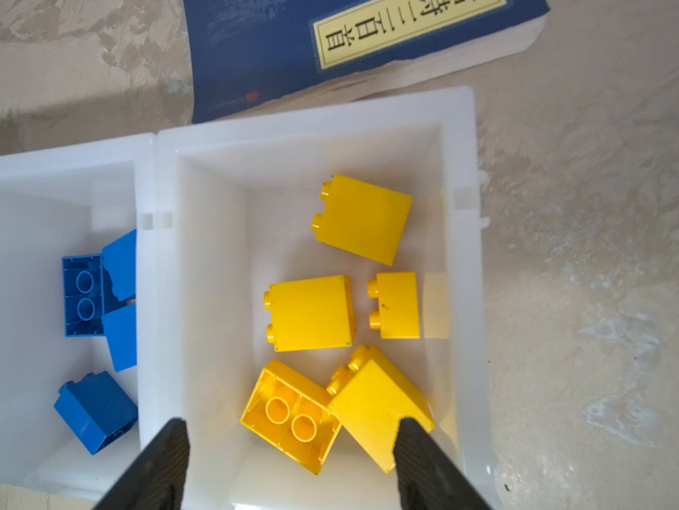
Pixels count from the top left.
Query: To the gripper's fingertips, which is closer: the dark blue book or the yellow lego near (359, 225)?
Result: yellow lego
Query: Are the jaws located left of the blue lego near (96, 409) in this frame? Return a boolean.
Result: false
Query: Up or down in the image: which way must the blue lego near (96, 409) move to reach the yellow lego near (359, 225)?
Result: up
